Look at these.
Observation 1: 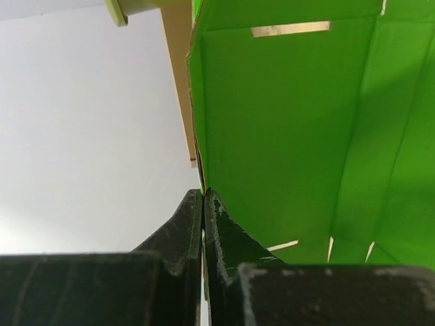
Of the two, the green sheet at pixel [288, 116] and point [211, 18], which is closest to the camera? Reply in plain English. That's point [211, 18].
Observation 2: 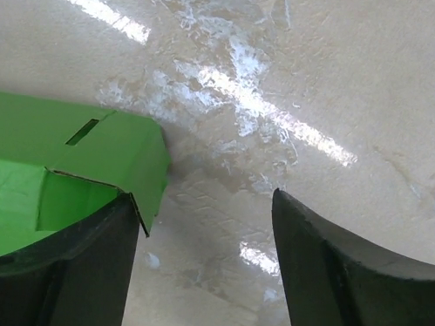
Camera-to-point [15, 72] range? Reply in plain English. Roughly 19.1cm.
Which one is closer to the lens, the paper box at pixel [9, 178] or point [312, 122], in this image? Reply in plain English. I'd say the paper box at pixel [9, 178].
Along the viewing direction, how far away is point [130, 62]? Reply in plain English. That's 19.5cm.
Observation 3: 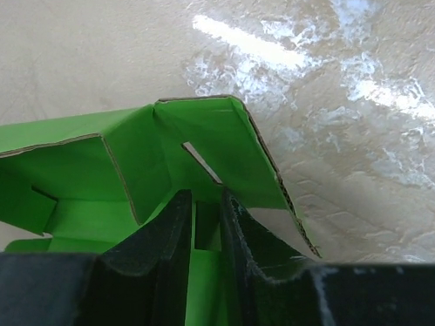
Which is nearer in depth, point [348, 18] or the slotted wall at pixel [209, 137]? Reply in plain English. The closer one is the slotted wall at pixel [209, 137].
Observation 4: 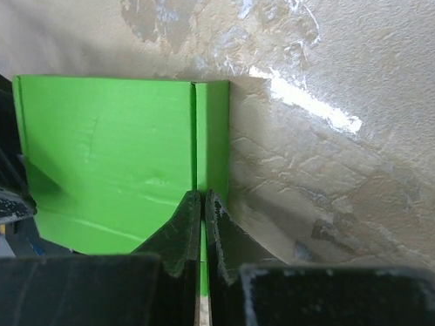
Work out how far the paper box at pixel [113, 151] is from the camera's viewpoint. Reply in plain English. It's roughly 16.8cm from the lens.
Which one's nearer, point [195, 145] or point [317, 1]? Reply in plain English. Going with point [317, 1].
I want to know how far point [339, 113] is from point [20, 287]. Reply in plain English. About 11.5cm.
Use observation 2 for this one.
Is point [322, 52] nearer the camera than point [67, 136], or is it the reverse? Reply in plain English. The closer one is point [67, 136].
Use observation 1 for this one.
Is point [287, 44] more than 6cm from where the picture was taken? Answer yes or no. Yes
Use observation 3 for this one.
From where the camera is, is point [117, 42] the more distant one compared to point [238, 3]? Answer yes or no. Yes
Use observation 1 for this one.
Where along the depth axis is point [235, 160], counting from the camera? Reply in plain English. 14.9cm.
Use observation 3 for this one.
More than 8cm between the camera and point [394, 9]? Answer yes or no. Yes
